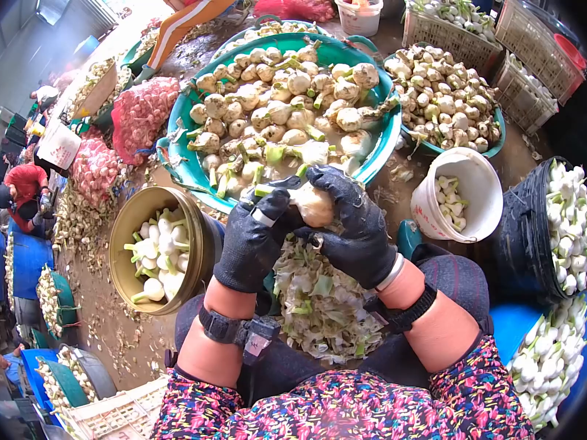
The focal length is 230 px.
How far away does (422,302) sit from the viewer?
0.705 feet

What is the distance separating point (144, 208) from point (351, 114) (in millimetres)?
559

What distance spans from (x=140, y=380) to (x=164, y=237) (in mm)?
897

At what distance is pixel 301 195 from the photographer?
0.824 feet

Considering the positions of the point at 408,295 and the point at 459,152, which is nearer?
the point at 408,295

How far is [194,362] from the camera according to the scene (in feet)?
0.75

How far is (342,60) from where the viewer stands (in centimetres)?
49.1

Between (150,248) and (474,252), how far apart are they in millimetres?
1001

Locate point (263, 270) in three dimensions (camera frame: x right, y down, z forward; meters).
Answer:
(-0.036, 0.060, 0.263)

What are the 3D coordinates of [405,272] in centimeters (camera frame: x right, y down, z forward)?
(12.7, 5.9, 23.0)

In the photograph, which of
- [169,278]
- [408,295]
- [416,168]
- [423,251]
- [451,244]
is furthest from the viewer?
[416,168]

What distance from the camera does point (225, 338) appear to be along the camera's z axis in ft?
0.78

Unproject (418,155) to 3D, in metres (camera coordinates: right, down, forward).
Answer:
(0.477, -0.241, 0.738)

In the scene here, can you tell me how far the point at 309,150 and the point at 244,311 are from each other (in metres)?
0.33

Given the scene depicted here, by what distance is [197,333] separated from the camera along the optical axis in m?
0.24

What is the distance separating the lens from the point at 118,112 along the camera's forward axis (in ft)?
2.56

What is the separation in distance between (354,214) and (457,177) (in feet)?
2.17

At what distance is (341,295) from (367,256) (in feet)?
1.14

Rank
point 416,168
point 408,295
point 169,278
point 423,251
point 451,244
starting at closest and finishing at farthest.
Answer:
point 408,295
point 169,278
point 423,251
point 451,244
point 416,168

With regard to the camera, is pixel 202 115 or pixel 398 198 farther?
pixel 398 198

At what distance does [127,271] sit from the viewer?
49.4 centimetres

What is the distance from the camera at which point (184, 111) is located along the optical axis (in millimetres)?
502
